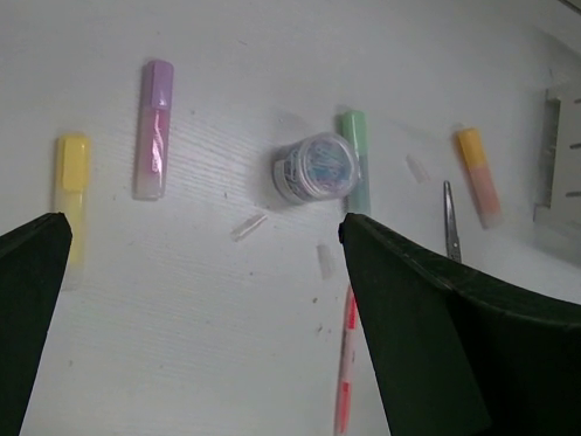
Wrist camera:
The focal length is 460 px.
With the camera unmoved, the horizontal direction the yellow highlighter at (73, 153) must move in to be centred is right.
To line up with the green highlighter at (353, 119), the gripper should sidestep right.
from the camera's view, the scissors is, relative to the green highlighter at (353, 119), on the right.
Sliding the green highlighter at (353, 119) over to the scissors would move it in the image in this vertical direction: down.
